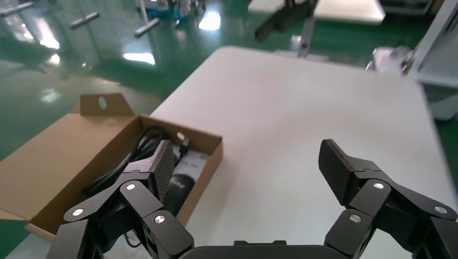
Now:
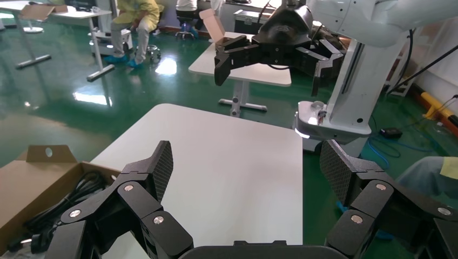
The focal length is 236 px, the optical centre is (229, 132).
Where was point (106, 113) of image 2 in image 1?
[155, 70]
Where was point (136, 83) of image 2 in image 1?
[182, 38]
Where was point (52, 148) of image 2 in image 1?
[105, 97]
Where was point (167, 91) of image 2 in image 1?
[214, 45]
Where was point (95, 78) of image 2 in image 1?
[141, 34]
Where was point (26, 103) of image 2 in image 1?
[82, 63]
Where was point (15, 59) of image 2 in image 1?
[69, 18]
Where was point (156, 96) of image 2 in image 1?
[203, 51]
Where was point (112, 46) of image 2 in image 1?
[155, 0]
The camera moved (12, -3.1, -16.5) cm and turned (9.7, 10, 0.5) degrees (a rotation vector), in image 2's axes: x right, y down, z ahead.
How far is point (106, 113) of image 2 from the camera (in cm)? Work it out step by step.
Same point in image 1: (155, 70)
Lens distortion: small
Without the rotation = (155, 70) rotated by (-9.7, -10, -0.5) degrees = (109, 109)
Parallax in y = 109 - 113 = -4 px, too small to triangulate
Depth by eye: about 245.0 cm
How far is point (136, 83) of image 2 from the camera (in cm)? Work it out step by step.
Same point in image 1: (182, 38)
Lens distortion: small
Without the rotation = (182, 38) rotated by (-9.7, -10, -0.5) degrees = (140, 79)
Parallax in x = 140 - 136 = 4 px, too small to triangulate
Depth by eye: about 315.6 cm
